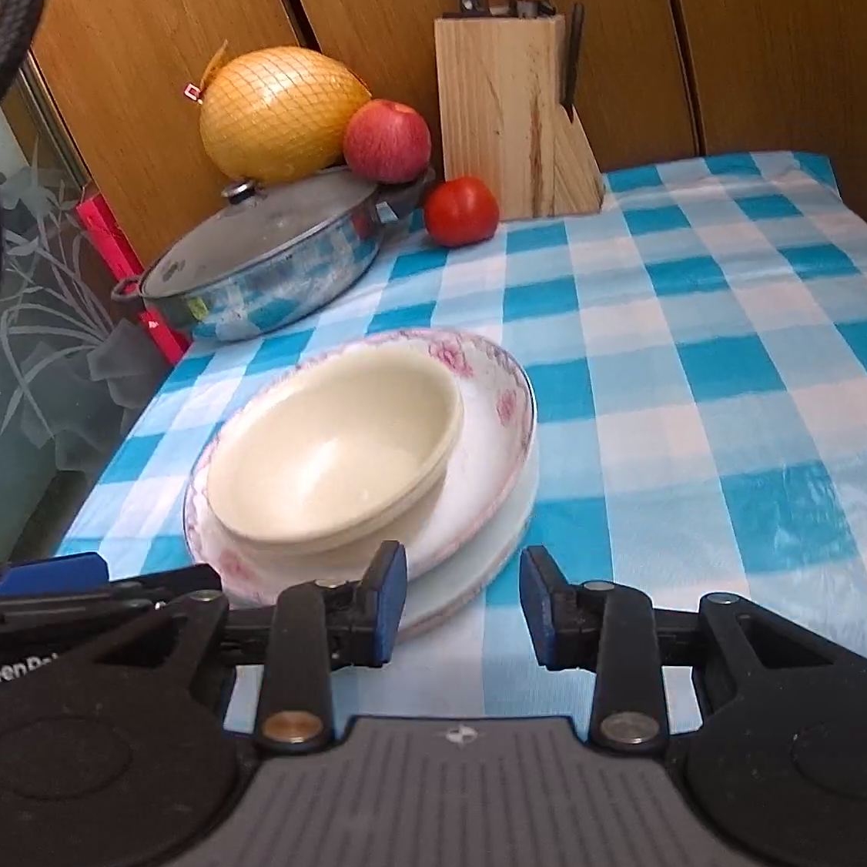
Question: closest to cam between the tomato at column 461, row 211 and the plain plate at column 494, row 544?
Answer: The plain plate sits closer.

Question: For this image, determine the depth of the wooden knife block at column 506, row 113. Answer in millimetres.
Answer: Looks like 473 millimetres.

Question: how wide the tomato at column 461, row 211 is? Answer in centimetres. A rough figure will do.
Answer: Around 7 centimetres, I'd say.

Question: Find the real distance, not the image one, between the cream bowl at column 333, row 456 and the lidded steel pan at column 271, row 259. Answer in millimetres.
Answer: approx 231 millimetres

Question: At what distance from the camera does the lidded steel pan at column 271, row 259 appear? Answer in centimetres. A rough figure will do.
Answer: 43 centimetres.

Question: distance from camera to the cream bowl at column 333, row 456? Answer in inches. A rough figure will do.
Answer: The depth is 11 inches.

